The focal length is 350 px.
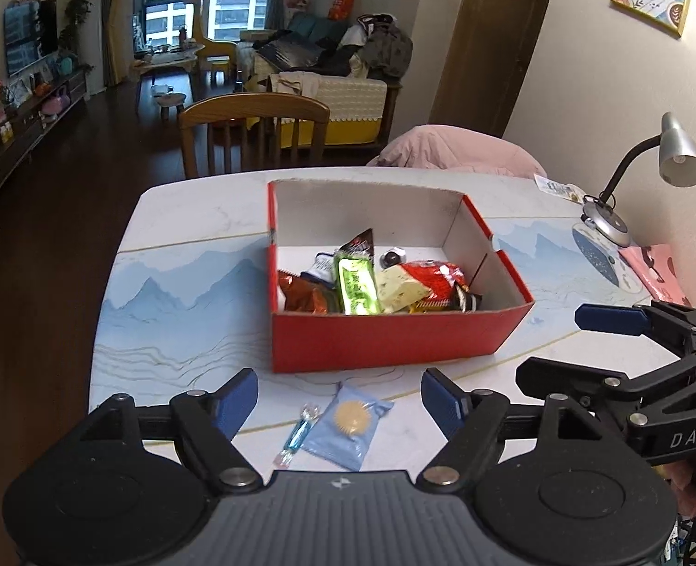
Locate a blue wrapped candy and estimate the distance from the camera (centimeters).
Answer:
(298,432), 30.9 centimeters

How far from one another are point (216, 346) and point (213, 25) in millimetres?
4980

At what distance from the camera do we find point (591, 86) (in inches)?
33.06

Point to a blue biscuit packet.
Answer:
[351, 418]

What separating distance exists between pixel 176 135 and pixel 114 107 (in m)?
1.418

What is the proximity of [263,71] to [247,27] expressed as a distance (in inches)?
100.39

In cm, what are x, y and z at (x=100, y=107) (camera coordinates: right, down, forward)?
(-272.1, -197.4, 272.5)

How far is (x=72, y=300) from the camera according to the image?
116.9 centimetres

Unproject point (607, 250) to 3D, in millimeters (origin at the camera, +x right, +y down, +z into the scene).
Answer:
(664, -88, 699)

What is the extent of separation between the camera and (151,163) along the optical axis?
1.986 metres

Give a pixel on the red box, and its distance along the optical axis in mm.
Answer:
(400, 340), 336 mm

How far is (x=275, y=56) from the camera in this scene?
6.973ft

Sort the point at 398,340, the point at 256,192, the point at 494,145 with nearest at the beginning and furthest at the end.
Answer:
the point at 398,340 → the point at 256,192 → the point at 494,145

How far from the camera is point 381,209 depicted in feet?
1.574

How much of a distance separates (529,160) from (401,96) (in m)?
1.502

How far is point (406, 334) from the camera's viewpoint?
12.94 inches

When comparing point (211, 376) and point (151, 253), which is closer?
point (211, 376)

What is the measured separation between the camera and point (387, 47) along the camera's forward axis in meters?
1.776

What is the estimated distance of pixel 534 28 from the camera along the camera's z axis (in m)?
1.838

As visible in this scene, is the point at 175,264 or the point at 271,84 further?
the point at 271,84

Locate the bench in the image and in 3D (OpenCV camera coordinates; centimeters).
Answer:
(171,101), at (-158.4, -165.5, 251.5)
